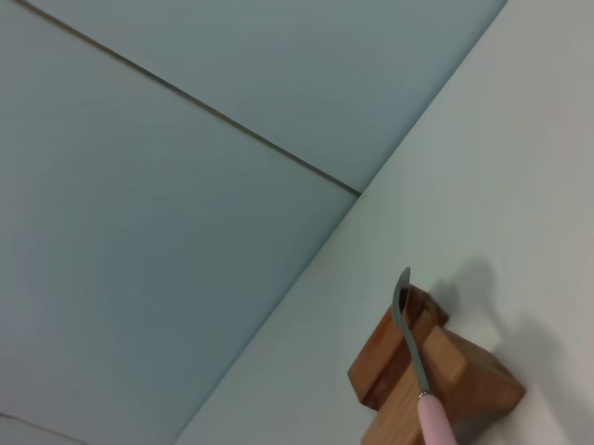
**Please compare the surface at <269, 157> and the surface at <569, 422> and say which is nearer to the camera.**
The surface at <569, 422>.

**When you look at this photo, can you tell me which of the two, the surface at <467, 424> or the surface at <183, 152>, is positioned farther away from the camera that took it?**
The surface at <183, 152>.

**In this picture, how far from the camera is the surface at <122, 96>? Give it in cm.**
Around 41.2 cm.

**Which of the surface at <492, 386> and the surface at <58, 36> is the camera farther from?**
The surface at <58, 36>.

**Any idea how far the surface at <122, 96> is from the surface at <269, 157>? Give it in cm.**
Around 11.6 cm.

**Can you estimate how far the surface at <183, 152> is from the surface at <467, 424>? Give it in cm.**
Around 29.6 cm.

